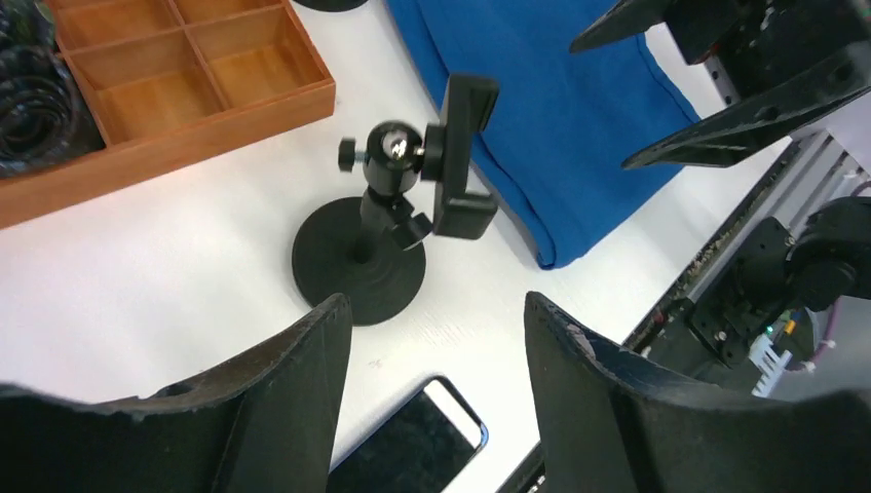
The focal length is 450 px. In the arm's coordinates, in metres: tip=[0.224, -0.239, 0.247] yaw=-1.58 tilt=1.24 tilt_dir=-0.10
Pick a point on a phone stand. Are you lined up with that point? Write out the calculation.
Phone stand: at (357, 257)
Going straight down, the gripper lands at: (368, 364)
Gap right in the picture ≈ -0.015 m
Gap up in the picture ≈ 0.084 m
Picture right, in the arm's axes = (cos(yaw), sin(yaw)) = (cos(-1.58), sin(-1.58)) = (-0.009, -1.000)
Picture up, in the arm's axes = (-sin(yaw), cos(yaw)) = (1.000, -0.009)
Move = gap right × picture right + gap up × picture up = -0.015 × (-0.009, -1.000) + 0.084 × (1.000, -0.009) = (0.084, 0.014) m
Goal = tip + move = (0.224, -0.239) + (0.084, 0.014) = (0.308, -0.225) m
Length of the move = √(0.084² + 0.014²) = 0.085 m
Lined up (within 0.02 m)? 0.085 ≥ 0.02, so no
